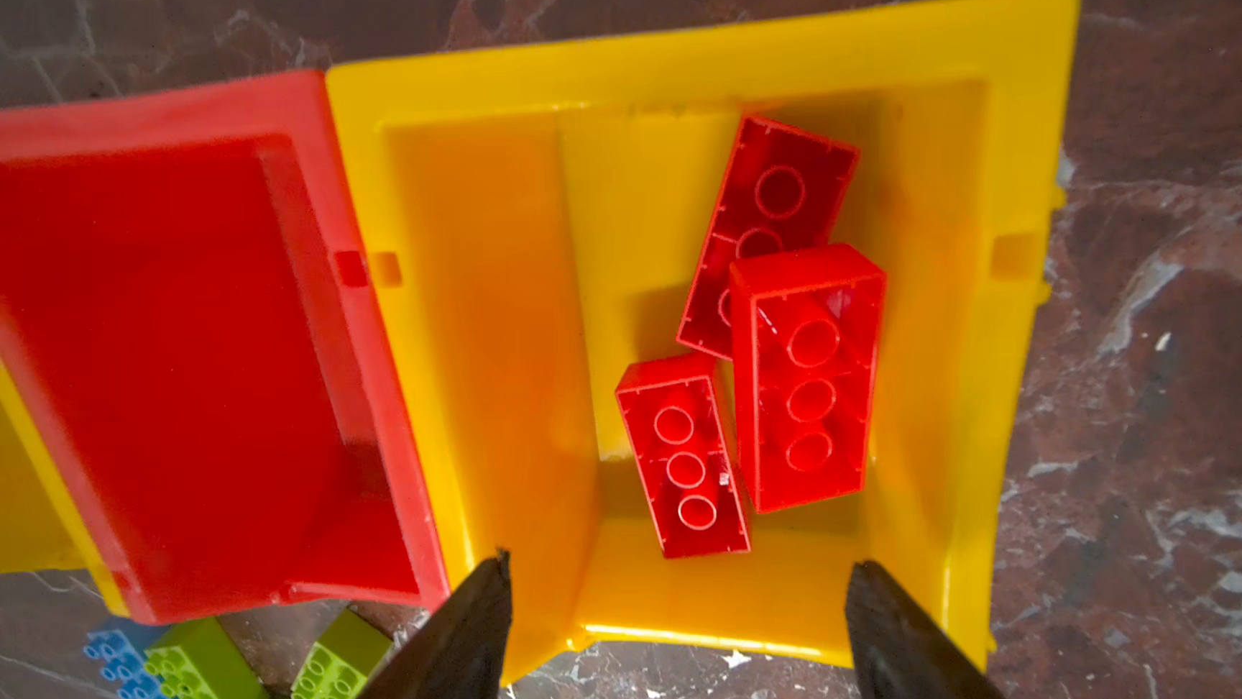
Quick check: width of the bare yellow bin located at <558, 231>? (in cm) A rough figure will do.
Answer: ~12 cm
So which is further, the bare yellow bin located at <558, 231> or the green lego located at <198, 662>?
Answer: the green lego
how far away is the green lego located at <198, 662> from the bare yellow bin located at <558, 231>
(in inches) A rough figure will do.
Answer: ~13 in
